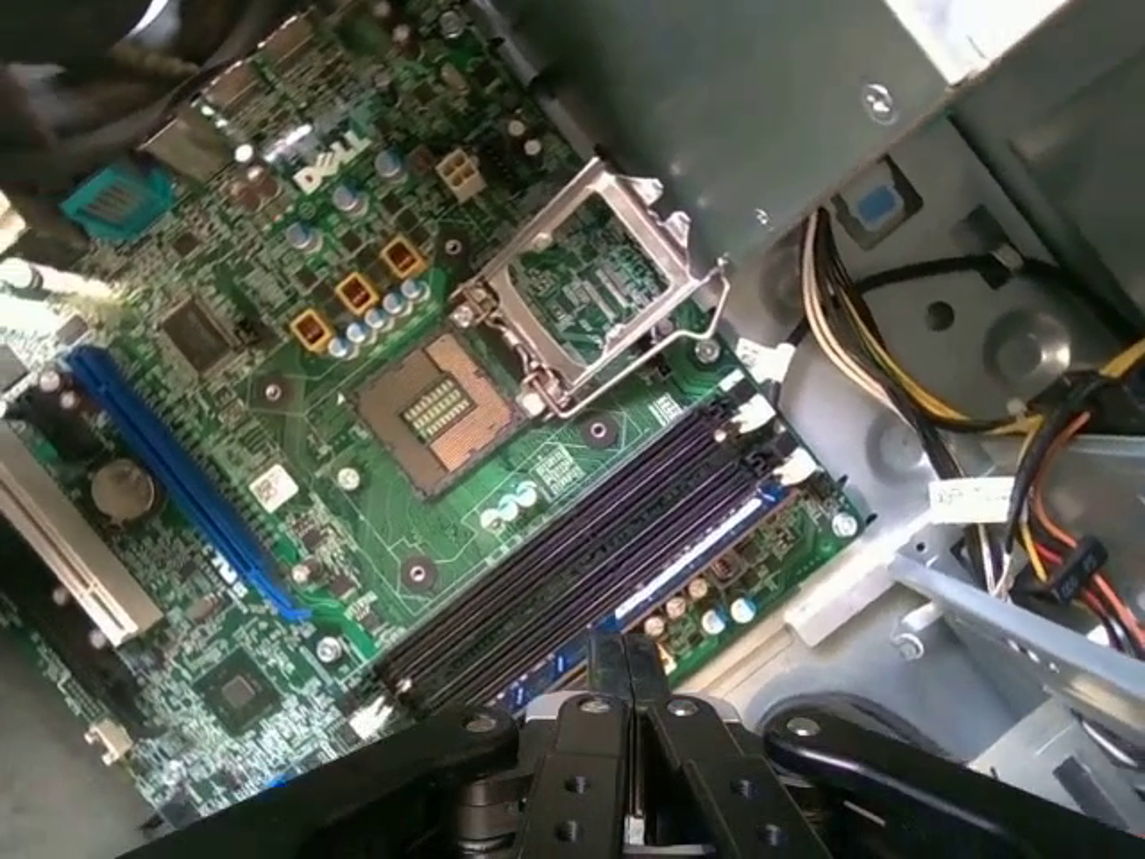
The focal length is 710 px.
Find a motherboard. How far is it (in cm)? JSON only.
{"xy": [383, 412], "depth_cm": 22.6}
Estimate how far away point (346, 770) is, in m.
0.093
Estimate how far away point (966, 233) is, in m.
0.235
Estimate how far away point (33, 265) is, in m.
0.226
